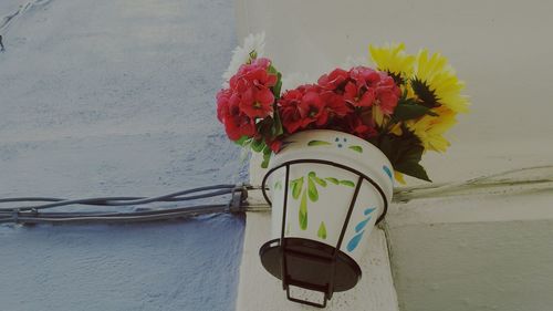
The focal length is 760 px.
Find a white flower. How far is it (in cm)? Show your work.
Pixel: (244, 54)
Edges: (222, 86), (264, 33)
Size in the image = sqrt((264 - 222)**2 + (86 - 33)**2) = 68 px
Actual size ~ 8.4 cm
Distance = focal length * actual size / size in the image = 760 * 8.4 / 68 = 93.9 cm
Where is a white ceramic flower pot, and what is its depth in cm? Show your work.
Pixel: (326, 203)
Edges: (311, 282), (340, 132)
Size in the image = sqrt((340 - 311)**2 + (282 - 132)**2) = 153 px
Actual size ~ 17.7 cm
Distance = focal length * actual size / size in the image = 760 * 17.7 / 153 = 87.9 cm
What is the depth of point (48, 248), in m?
1.117
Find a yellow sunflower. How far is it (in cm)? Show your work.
Pixel: (438, 83)
Edges: (417, 55), (460, 111)
Size in the image = sqrt((460 - 417)**2 + (111 - 55)**2) = 71 px
Actual size ~ 8.4 cm
Distance = focal length * actual size / size in the image = 760 * 8.4 / 71 = 89.9 cm
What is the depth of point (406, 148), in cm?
94.1
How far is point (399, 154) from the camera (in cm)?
94.4
